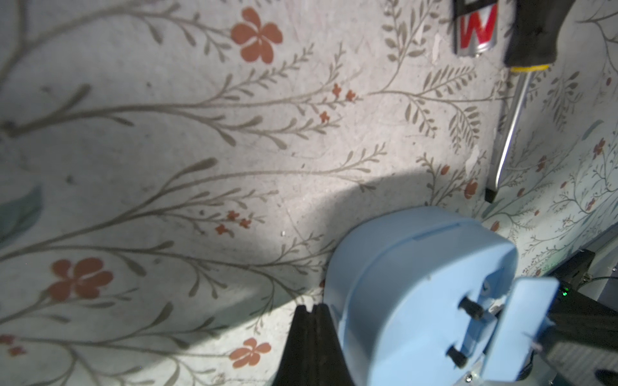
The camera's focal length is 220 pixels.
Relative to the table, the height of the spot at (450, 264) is 3.5 cm.
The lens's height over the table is 7.3 cm.
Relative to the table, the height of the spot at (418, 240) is 2.1 cm.
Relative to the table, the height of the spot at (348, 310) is 2.1 cm.
